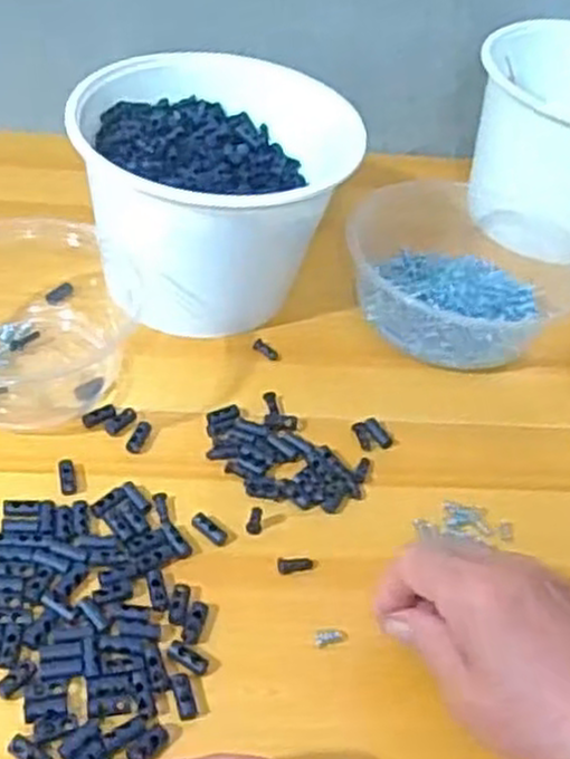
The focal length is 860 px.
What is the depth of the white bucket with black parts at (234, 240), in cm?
52.6
